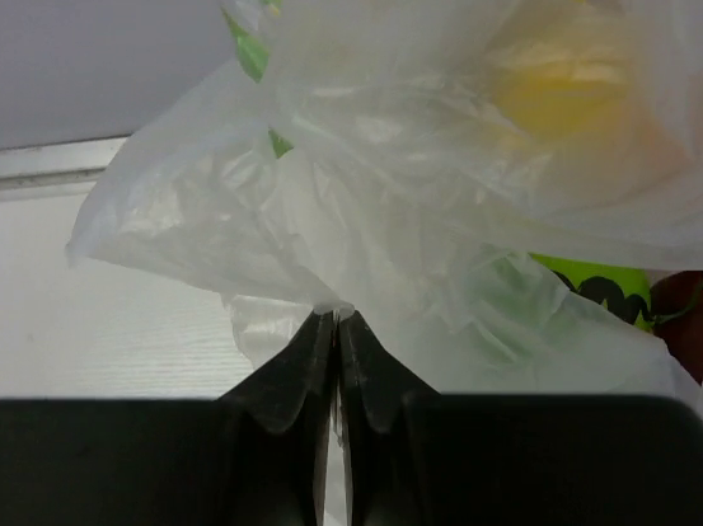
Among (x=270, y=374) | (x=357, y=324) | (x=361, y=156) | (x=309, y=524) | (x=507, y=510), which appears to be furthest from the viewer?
(x=361, y=156)

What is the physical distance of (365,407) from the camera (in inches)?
2.98

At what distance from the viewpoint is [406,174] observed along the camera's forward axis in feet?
0.777

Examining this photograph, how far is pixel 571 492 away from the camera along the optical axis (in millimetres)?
30

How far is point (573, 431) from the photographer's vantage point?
33mm

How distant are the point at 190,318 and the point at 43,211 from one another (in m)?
0.118

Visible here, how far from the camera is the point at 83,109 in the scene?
0.284 meters

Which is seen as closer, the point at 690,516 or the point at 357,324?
the point at 690,516

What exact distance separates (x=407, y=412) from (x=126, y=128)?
31.9 cm

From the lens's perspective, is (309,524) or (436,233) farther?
(436,233)

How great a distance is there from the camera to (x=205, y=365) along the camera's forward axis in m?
0.277

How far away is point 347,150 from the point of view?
23.8 centimetres

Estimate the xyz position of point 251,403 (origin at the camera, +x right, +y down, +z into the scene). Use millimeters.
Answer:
(-16, 22, 78)

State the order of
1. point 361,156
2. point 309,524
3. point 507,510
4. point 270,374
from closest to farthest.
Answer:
point 507,510 < point 309,524 < point 270,374 < point 361,156

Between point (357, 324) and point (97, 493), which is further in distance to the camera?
point (357, 324)

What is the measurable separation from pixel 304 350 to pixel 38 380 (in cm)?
25.2

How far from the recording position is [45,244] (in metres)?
0.296

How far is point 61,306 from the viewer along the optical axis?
29.0cm

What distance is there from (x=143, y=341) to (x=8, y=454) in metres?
0.271

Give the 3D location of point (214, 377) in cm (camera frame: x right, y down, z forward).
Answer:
(-7.6, 6.3, 27.6)

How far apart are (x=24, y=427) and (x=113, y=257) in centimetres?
27.3

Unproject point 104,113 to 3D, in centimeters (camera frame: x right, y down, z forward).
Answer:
(-14.6, -8.9, 28.8)

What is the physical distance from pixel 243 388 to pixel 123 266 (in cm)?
22.8
